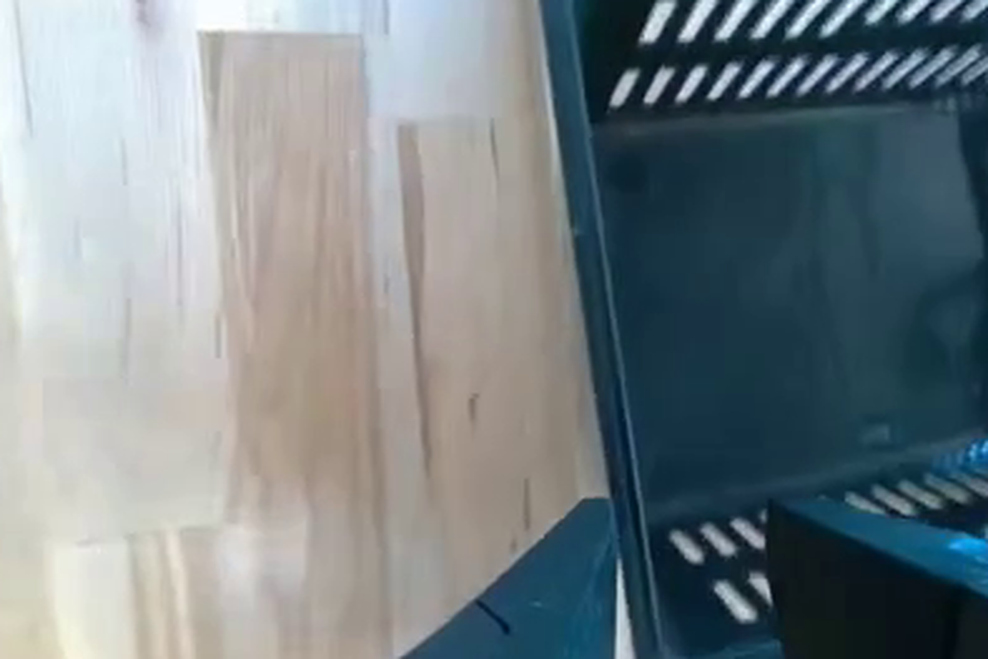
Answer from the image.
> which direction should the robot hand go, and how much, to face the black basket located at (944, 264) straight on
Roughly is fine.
right by 9 cm and up by 0 cm
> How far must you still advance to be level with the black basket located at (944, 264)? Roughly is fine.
roughly 15 cm
